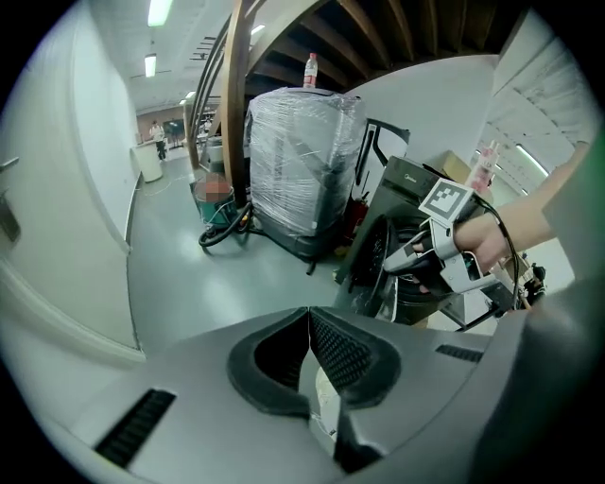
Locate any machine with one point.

(401, 285)

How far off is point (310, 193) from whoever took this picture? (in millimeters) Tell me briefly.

Roughly 774 mm.

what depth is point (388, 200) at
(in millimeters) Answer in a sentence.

The camera is 518 mm from point (388, 200).

